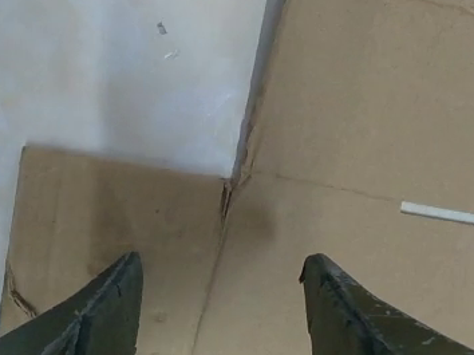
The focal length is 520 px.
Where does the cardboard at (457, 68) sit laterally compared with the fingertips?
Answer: 7.1 centimetres right.
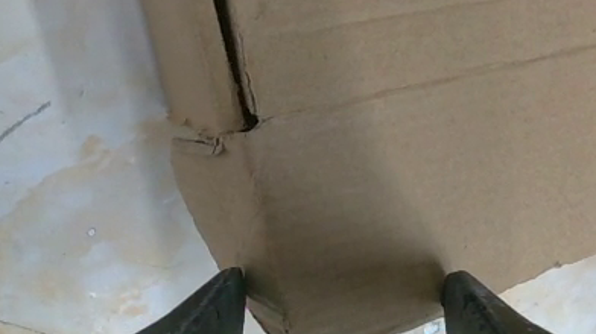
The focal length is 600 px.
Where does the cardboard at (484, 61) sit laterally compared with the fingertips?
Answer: 3.2 centimetres right.
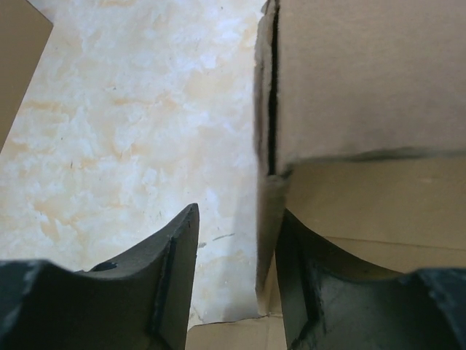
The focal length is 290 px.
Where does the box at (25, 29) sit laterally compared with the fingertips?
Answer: 23.7 centimetres left.
